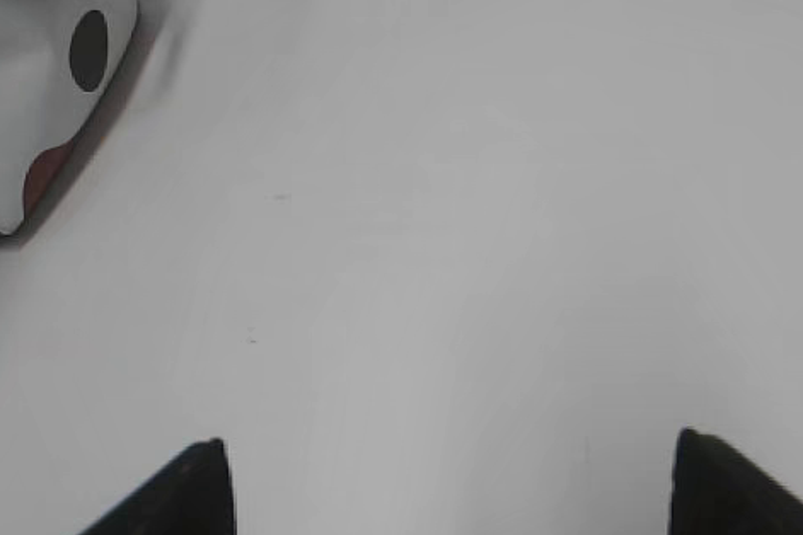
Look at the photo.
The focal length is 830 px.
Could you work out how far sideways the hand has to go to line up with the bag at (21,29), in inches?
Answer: Left: 8.3 in.
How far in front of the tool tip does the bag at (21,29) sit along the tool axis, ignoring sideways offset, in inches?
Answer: Roughly 14.2 in.
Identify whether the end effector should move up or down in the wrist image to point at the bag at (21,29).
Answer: Up.
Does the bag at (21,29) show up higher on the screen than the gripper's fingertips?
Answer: Yes.
